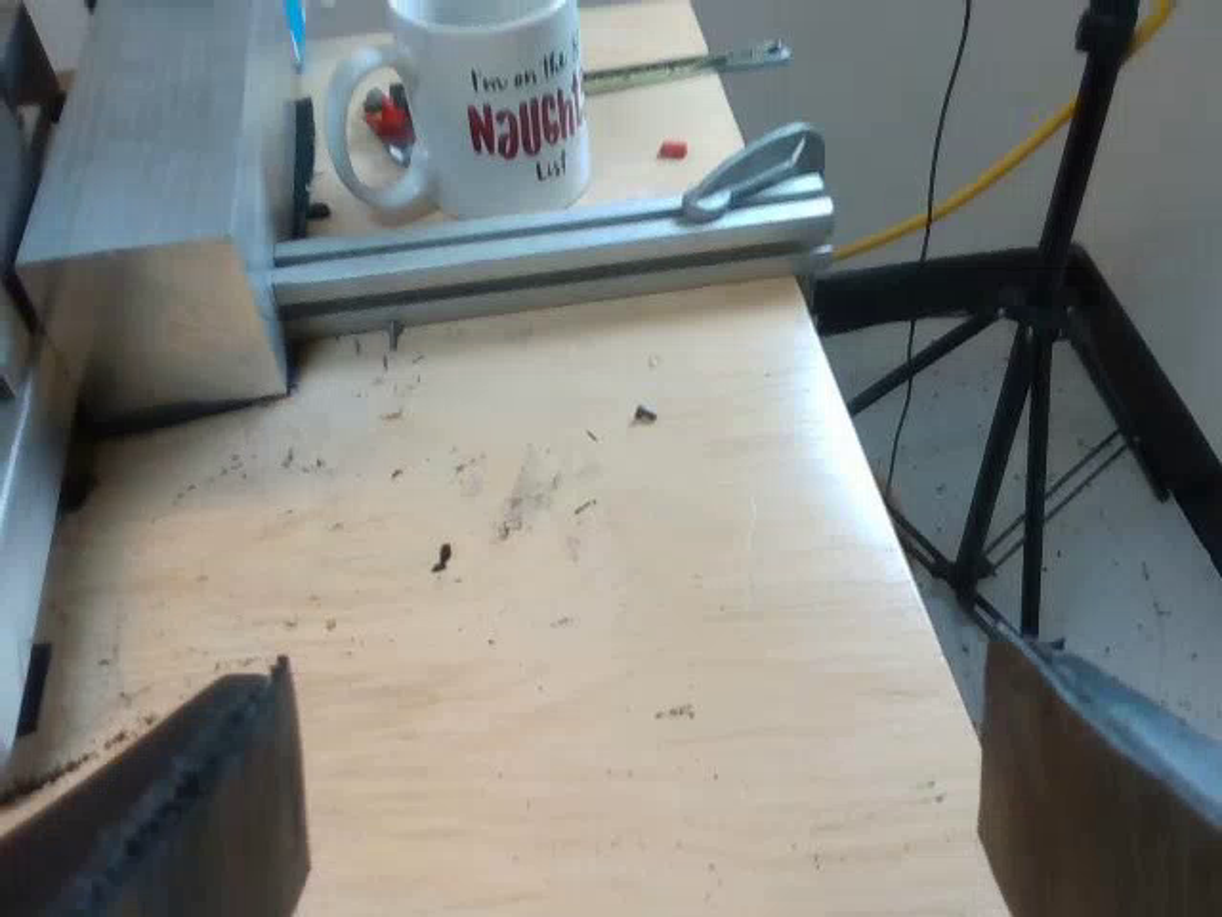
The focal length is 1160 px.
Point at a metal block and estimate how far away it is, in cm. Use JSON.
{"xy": [159, 218], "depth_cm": 42.8}
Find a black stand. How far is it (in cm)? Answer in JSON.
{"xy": [1024, 300], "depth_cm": 104.0}
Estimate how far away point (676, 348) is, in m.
0.49
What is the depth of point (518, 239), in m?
0.50
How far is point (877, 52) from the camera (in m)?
1.34
